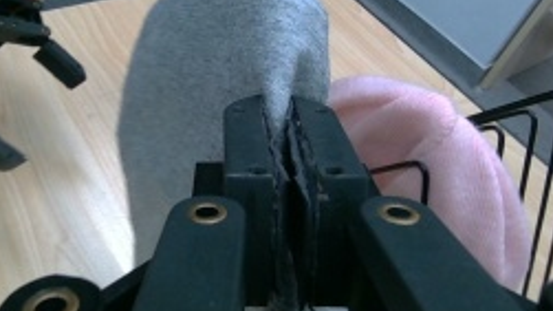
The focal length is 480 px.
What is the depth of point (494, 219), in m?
0.229
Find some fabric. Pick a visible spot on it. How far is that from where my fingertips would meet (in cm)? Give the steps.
Where the fingertips would meet: pixel (272, 142), depth ≈ 11.2 cm
Fabric: pixel (402, 122), depth ≈ 23.8 cm
Ahead = object depth − fingertip depth = 23.8 − 11.2 = 12.6 cm
Right of the fingertips ≈ 7.5 cm
Down from the fingertips ≈ -0.1 cm
Distance = √(ahead² + right² + down²) = √(12.6² + 7.5² + (-0.1)²) = 14.7 cm
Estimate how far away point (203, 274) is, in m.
0.058
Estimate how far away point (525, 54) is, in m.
1.514
